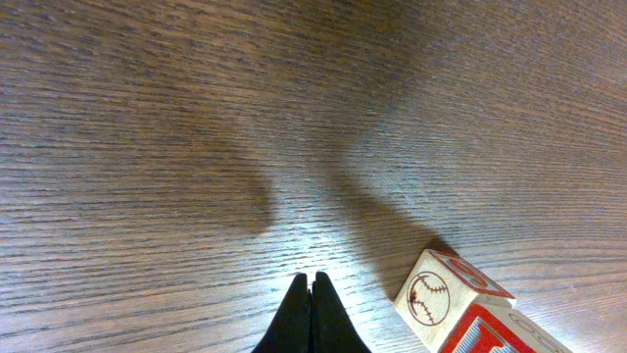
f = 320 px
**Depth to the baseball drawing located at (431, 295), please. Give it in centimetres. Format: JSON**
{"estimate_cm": 12.7}

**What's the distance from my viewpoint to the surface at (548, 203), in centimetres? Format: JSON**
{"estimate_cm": 16.3}

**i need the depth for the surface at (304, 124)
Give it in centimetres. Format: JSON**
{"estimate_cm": 9.7}

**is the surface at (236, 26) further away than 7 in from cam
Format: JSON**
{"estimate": false}

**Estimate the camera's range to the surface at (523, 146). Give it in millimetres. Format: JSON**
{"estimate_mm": 139}

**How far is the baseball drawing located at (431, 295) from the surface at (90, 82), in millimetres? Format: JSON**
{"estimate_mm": 132}

